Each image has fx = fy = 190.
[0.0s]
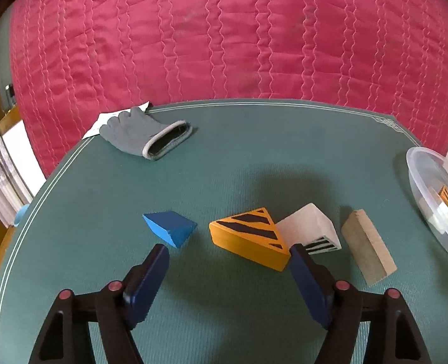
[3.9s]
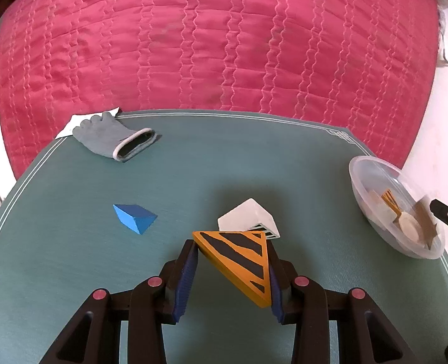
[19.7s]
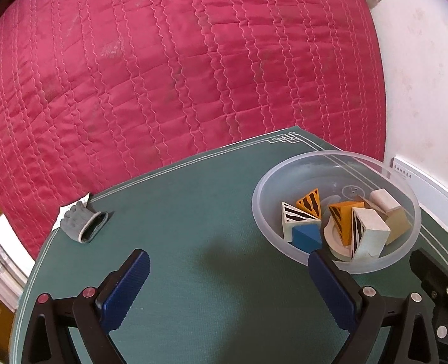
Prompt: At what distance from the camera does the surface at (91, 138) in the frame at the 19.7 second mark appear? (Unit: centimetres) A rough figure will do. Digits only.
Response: 42

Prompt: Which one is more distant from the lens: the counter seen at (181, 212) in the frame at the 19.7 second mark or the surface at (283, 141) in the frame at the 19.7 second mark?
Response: surface at (283, 141) in the frame at the 19.7 second mark

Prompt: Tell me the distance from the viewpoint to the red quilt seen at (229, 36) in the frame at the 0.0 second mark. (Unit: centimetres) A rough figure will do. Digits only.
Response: 31

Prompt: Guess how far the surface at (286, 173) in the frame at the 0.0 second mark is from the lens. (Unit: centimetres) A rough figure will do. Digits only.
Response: 20

